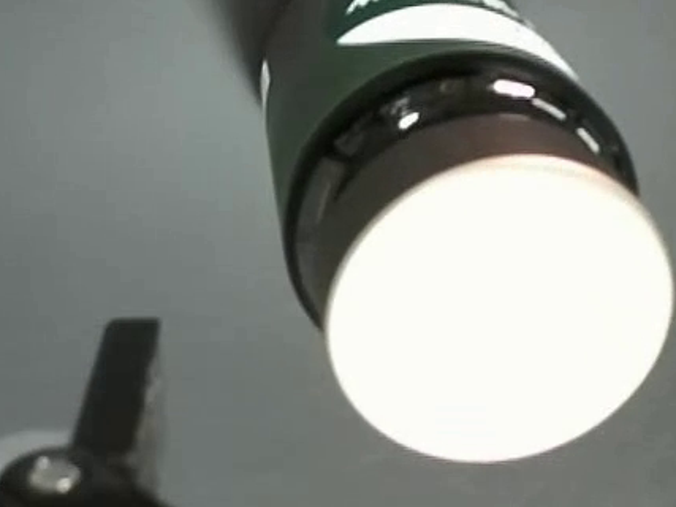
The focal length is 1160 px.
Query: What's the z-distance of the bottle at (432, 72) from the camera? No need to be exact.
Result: Roughly 0.20 m from the viewpoint.
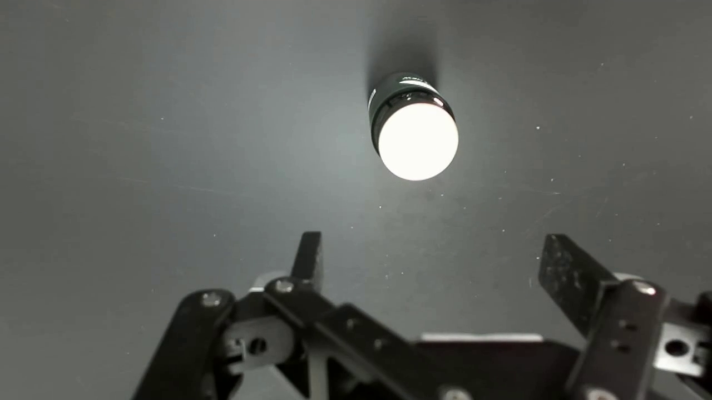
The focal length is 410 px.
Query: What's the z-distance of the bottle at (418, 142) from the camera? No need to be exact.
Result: Roughly 0.28 m from the viewpoint.
